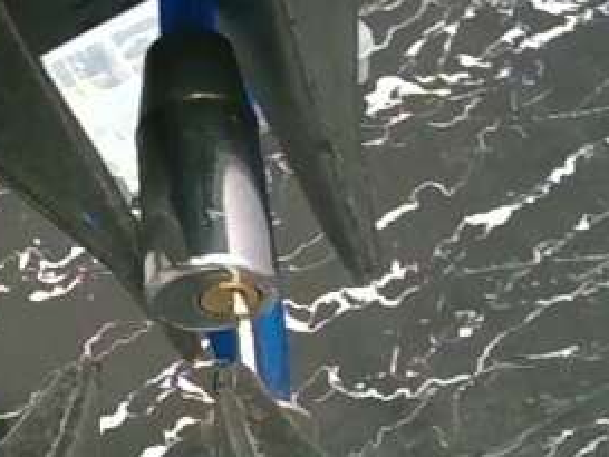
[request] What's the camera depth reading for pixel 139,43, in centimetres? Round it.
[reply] 69
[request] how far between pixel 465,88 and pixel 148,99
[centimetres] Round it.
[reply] 52
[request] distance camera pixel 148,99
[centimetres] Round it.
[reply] 19
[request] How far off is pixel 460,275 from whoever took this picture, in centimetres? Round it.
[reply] 60
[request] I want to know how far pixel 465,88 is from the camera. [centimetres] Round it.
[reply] 69
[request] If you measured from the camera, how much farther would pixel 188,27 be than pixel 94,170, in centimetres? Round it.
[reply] 3
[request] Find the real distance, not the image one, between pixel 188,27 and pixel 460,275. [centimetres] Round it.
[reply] 42
